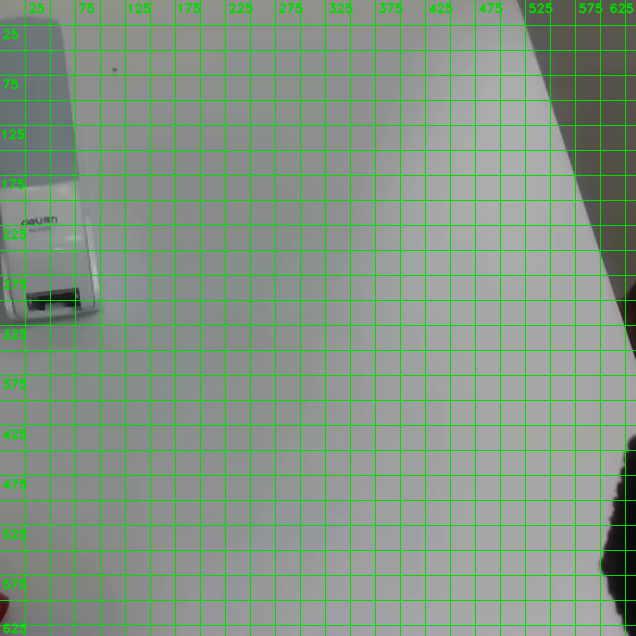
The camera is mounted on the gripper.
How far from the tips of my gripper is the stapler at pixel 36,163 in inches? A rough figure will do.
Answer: 12 in
